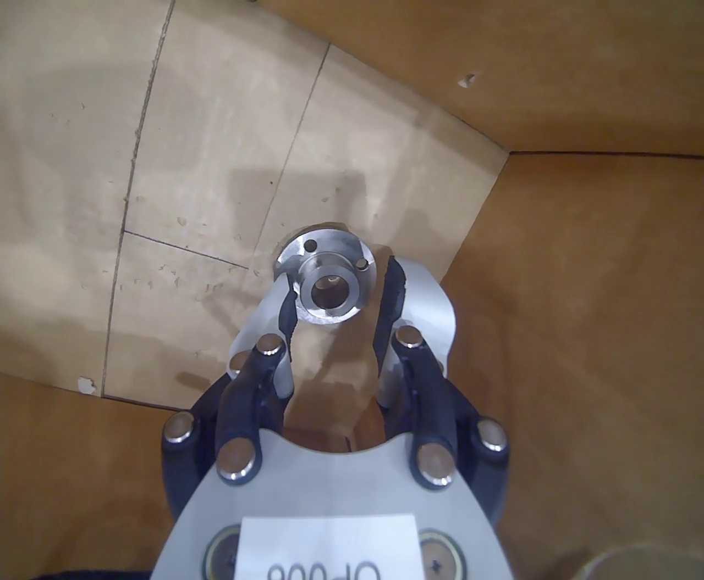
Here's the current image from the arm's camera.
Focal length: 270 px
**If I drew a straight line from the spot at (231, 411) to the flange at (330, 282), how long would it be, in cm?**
Around 9.0 cm, point to point.

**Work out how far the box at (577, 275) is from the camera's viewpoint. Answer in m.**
It's 0.095 m away.

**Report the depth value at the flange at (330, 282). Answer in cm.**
I'd say 14.8 cm.

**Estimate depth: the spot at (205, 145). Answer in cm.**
Roughly 11.4 cm.

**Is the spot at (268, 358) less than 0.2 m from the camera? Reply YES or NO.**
YES

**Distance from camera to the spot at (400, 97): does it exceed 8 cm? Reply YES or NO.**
YES

